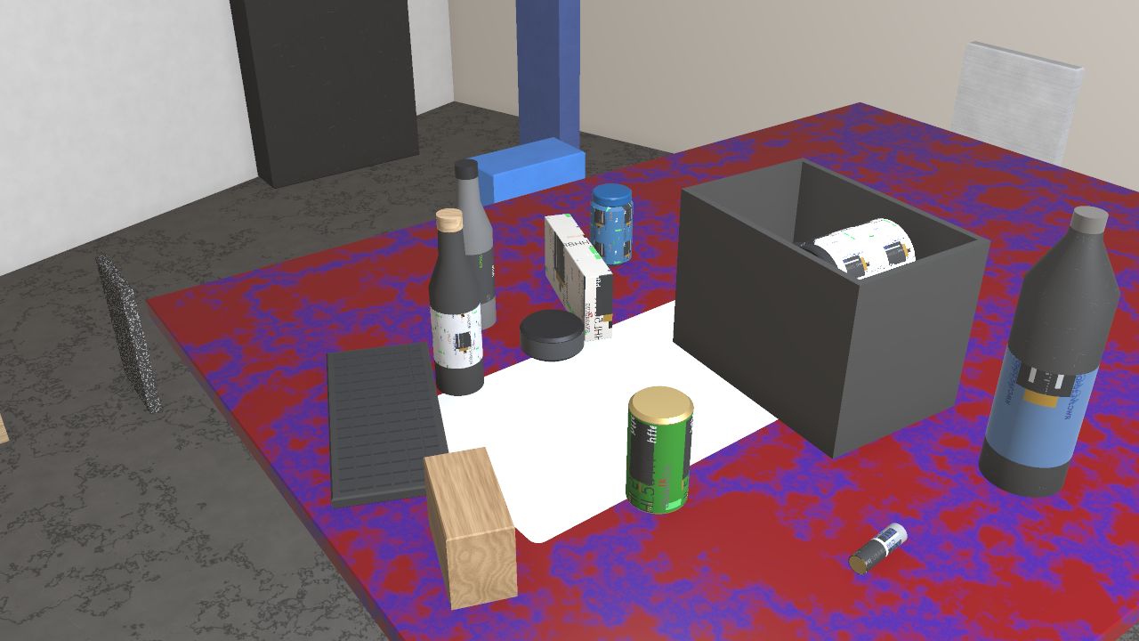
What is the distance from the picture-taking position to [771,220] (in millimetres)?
1361

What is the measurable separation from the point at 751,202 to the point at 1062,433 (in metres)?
0.469

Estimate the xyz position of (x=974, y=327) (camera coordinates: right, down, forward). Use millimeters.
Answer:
(555, 9, 1407)

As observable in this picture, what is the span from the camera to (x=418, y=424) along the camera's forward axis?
1189 millimetres

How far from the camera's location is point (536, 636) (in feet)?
3.044

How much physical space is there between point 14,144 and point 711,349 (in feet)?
9.127

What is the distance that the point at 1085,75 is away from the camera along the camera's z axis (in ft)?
10.585

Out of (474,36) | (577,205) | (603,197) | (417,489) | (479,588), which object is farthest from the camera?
(474,36)

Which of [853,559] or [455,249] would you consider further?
[455,249]

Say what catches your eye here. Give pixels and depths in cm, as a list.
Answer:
- bottle [1051,361]: 101.5 cm
- keyboard [382,423]: 118.7 cm

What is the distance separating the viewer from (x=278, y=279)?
5.029 feet

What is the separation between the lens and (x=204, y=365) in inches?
52.23

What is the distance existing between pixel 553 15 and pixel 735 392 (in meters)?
1.730

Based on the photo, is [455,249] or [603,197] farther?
[603,197]

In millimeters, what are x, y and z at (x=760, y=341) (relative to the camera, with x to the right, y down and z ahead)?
(225, 25, 1209)

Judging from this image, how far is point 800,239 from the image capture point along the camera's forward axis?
1.388 metres

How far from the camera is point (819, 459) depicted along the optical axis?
3.779 ft

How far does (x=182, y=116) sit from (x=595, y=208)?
104.36 inches
